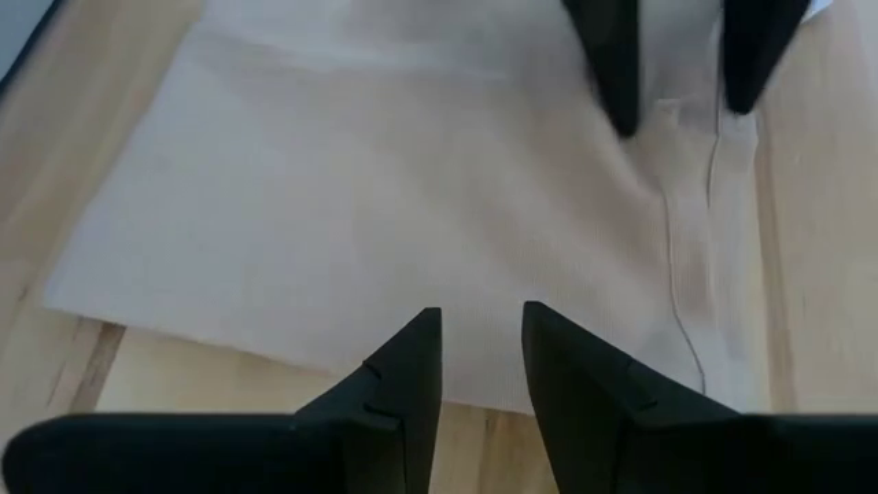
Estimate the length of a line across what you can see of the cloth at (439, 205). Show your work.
Real size ≈ 24.9 cm
Edges: (88, 205), (741, 205)
Size in pixels = 741 - 88 = 653 px
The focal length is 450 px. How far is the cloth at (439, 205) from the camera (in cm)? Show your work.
Distance = focal length × real size / size in pixels = 450 × 24.9 / 653 = 17.2 cm
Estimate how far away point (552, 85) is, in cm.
17.9
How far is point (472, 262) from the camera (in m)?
0.157
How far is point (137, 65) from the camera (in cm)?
19.8
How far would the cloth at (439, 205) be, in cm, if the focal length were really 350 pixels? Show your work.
Distance = focal length × real size / size in pixels = 350 × 24.9 / 653 = 13.3 cm
